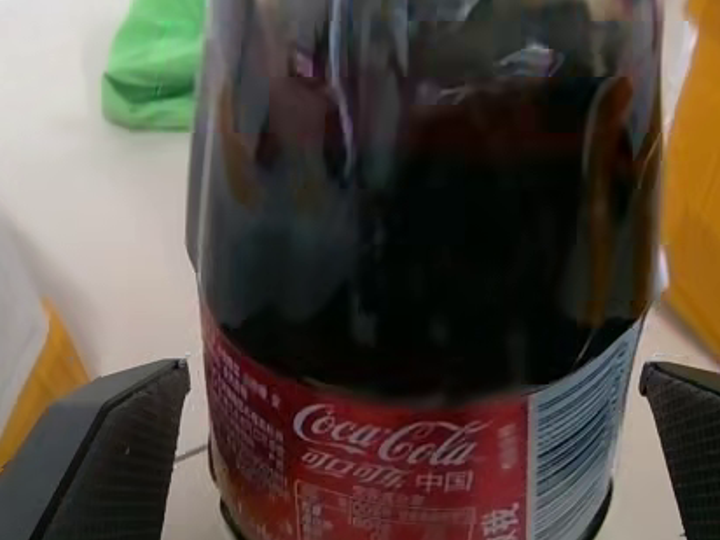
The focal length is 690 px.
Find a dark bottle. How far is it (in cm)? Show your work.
Position in the image: (409, 455)
Opposite edges: (203, 328), (638, 328)
Apparent size = 638 − 203 = 435 px
Physical size ≈ 4.1 cm
Depth = focal length × physical size ÷ apparent size = 690 × 4.1 ÷ 435 = 6.5 cm
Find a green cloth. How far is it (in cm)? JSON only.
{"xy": [156, 44], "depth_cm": 33.8}
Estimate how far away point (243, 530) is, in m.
0.08
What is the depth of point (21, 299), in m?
0.16
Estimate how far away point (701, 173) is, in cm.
17.7
